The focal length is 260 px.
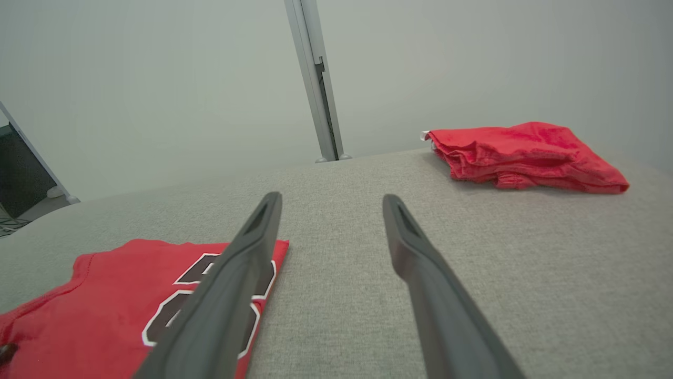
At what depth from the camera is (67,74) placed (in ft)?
2.28

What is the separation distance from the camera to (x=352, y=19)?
57.0cm

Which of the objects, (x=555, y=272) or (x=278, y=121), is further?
(x=278, y=121)

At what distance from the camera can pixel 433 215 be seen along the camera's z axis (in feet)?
0.85

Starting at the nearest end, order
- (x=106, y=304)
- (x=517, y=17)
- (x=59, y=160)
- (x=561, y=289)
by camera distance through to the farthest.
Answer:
(x=561, y=289)
(x=106, y=304)
(x=517, y=17)
(x=59, y=160)

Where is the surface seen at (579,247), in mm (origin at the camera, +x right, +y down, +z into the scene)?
(195, 50, 198)

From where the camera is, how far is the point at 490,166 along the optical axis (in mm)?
262

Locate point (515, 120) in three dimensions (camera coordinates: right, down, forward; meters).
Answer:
(0.455, -0.162, 0.641)

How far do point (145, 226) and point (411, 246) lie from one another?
0.40 meters

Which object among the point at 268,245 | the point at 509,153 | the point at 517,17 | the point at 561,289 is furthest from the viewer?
the point at 517,17

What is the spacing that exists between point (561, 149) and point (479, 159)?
0.07 metres

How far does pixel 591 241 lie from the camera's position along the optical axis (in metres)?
0.20

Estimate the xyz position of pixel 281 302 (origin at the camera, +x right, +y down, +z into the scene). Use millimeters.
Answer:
(-43, 94, 204)

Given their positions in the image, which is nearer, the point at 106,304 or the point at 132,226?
the point at 106,304

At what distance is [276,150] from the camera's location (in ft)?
2.48

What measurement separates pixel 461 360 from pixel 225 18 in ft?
2.44

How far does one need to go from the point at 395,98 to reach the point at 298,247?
51.8cm

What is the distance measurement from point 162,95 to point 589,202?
2.950 ft

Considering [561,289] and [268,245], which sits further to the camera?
[561,289]

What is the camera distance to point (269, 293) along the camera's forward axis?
20.8 centimetres

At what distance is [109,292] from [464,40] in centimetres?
72.8

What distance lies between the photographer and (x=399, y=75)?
2.031 ft

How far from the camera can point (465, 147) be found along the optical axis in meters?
0.28
